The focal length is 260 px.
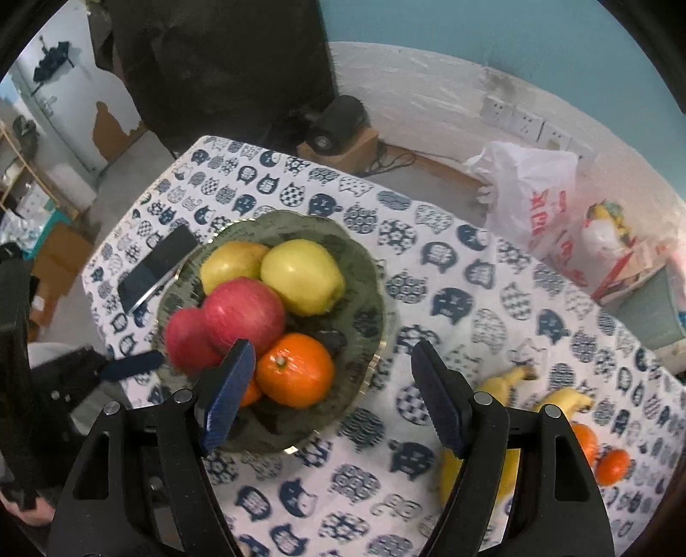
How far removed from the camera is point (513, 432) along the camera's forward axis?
5.5cm

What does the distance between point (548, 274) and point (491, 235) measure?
0.079 metres

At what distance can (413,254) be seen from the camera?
26.7cm

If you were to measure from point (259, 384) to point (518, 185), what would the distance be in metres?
0.628

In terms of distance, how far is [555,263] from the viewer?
545 mm

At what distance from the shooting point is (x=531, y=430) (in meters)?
0.052

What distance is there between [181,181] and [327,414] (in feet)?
1.523

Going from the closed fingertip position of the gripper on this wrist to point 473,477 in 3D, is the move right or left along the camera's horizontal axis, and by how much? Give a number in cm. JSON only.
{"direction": "right", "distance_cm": 3.1}

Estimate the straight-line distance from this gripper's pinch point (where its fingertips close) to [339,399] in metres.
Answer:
0.112

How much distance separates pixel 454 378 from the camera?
83mm

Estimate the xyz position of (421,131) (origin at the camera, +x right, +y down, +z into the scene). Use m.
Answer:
(0.285, -0.466, 0.714)

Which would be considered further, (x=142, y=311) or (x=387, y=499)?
(x=142, y=311)

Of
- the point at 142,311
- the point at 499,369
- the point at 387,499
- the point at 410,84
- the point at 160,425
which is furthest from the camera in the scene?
the point at 410,84

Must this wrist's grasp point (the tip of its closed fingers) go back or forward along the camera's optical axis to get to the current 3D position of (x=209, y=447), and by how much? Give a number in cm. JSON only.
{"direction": "back", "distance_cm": 6.9}

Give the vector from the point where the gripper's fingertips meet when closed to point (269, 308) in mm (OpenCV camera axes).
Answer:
(-48, -13, 66)

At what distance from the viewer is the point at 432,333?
216 millimetres

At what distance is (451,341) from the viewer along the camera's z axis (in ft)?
0.669

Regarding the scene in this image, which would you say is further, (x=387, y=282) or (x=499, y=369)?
(x=387, y=282)

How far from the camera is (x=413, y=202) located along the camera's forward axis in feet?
0.934

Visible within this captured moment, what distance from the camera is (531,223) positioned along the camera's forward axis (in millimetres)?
492

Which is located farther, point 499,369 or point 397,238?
point 397,238

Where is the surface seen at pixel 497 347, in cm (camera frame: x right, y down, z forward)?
(15.1, 6.4, 20.1)

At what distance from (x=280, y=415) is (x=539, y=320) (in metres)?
0.273

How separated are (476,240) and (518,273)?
5.7 cm

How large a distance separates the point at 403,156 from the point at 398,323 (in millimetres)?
786

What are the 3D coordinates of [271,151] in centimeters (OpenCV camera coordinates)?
(-9.4, -19.6, 37.0)

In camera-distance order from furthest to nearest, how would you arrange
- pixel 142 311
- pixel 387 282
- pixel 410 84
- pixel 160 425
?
1. pixel 410 84
2. pixel 142 311
3. pixel 387 282
4. pixel 160 425
